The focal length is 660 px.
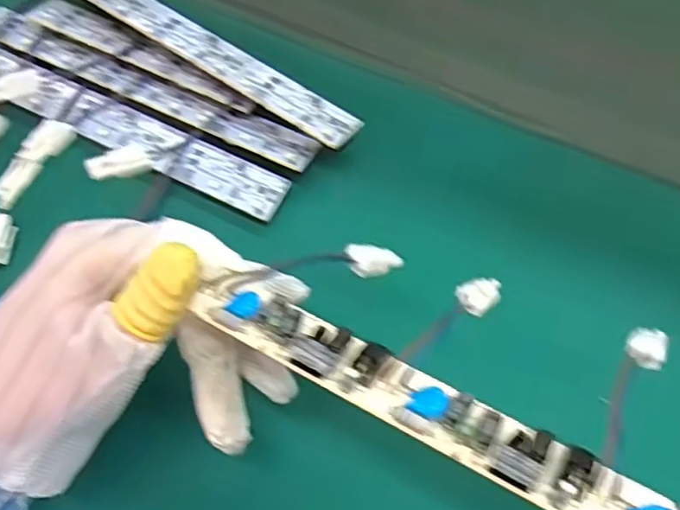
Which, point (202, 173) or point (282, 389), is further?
point (202, 173)

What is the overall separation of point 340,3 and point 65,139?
0.268m

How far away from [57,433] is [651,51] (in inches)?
20.09

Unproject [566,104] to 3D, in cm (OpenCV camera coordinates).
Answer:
(18.3, -12.2, 55.1)

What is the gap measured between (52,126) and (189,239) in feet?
0.377

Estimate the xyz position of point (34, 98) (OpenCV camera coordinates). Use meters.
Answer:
(-0.159, -0.081, 0.342)

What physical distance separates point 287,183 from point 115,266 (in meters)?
0.127

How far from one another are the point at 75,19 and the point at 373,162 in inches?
7.00

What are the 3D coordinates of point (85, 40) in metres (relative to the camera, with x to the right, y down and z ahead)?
(-0.134, -0.113, 0.349)

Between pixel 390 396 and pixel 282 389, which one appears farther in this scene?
pixel 282 389

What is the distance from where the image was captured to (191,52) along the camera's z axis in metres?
0.336

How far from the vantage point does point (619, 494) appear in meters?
0.181

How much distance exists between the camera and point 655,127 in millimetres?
533

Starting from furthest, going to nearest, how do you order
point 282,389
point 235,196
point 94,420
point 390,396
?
1. point 235,196
2. point 282,389
3. point 94,420
4. point 390,396

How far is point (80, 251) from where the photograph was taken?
216mm

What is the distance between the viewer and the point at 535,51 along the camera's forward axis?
54.5 centimetres

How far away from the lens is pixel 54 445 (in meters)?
0.218

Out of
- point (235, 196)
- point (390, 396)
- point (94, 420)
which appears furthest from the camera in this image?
point (235, 196)

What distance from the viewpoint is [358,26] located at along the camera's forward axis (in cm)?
50.7

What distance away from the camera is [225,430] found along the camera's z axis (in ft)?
0.759

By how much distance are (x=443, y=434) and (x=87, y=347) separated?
112mm

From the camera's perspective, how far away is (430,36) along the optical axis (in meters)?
0.533
